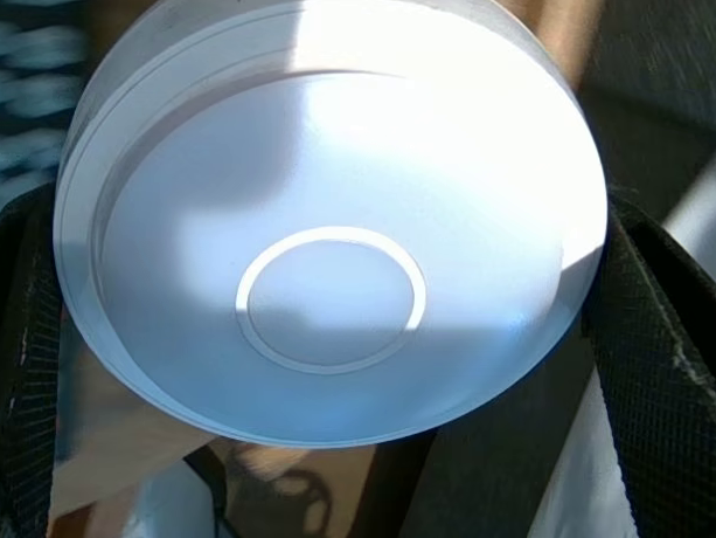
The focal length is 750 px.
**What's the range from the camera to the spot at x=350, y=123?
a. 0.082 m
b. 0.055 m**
a

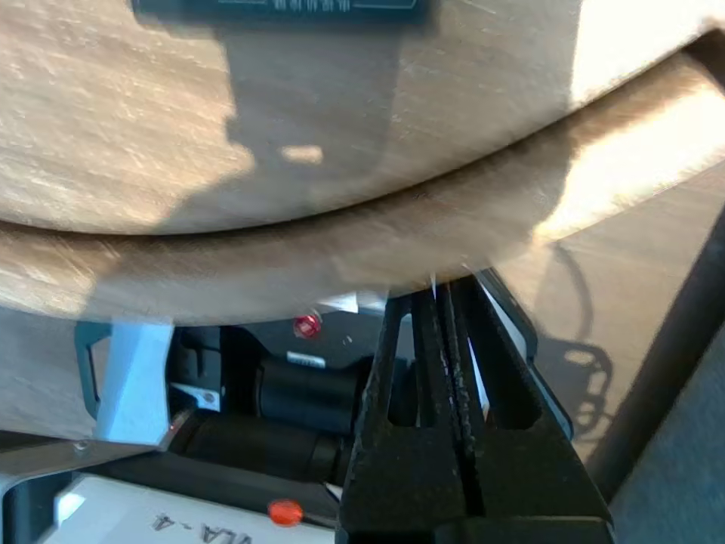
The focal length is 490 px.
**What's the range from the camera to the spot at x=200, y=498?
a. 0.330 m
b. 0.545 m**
a

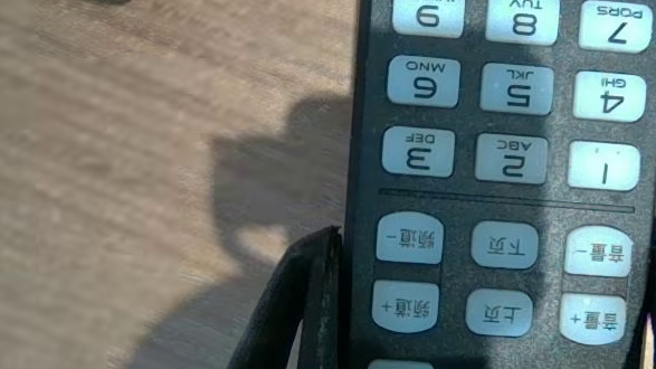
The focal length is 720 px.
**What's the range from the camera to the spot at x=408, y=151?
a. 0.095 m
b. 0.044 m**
a

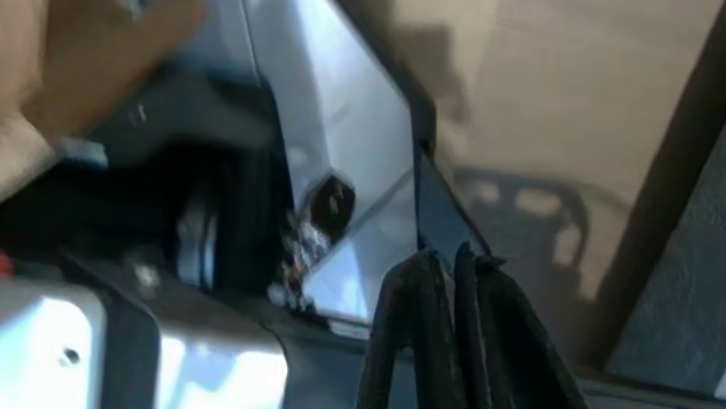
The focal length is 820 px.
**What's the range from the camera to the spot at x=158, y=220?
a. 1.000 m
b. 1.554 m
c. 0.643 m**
c

